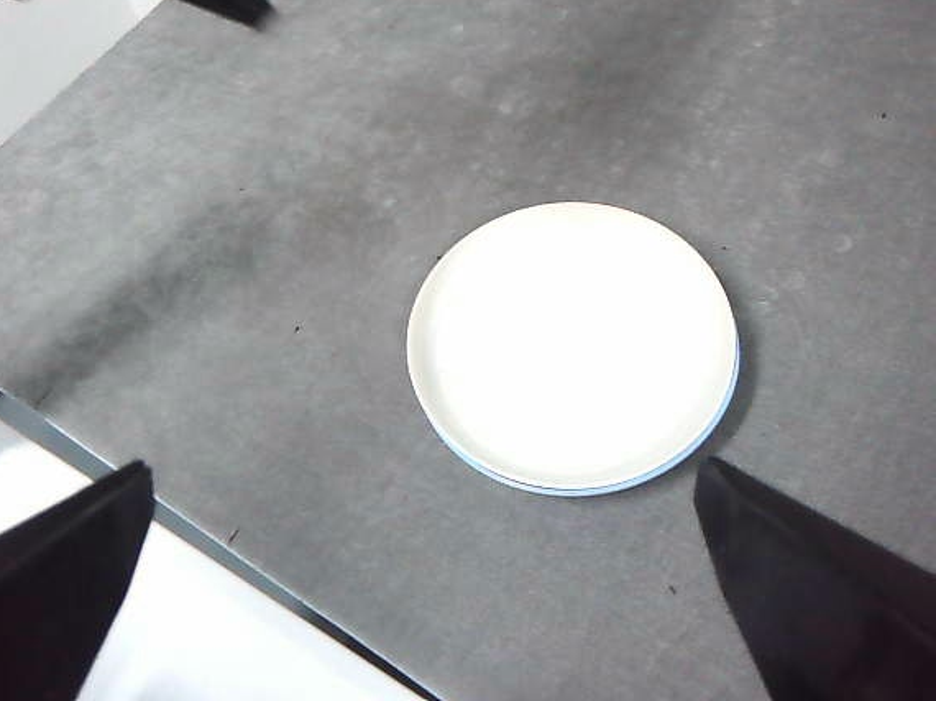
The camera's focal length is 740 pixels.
> Can you see if the cream plate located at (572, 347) is left of the fingertips?
no
> Along the approach axis only, how far from the fingertips to the cream plate?
13.4 in
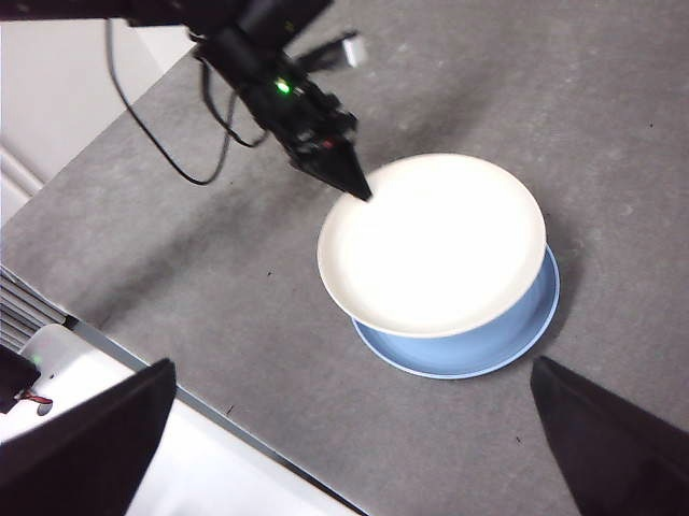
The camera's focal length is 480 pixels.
> Can you see if the white plate located at (431, 242) is left of the fingertips?
no
> Along the approach axis only, how far from the fingertips to the white plate located at (431, 242)?
12.3 in
